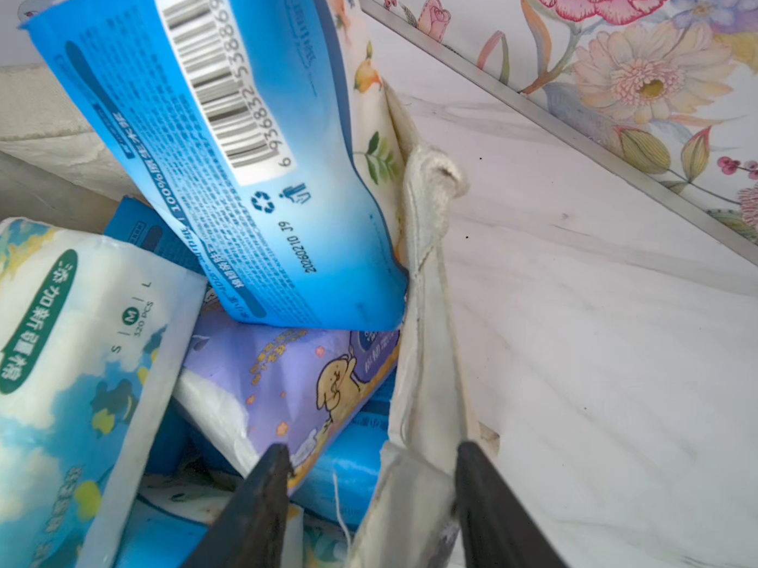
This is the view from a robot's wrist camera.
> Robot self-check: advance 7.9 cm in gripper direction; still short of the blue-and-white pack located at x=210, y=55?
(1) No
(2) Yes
1
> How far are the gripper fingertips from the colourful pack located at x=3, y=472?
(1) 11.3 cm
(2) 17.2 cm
1
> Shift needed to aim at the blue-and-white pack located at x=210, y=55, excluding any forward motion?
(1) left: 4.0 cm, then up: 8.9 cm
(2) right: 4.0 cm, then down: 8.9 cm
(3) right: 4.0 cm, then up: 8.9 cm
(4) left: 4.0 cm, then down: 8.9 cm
1
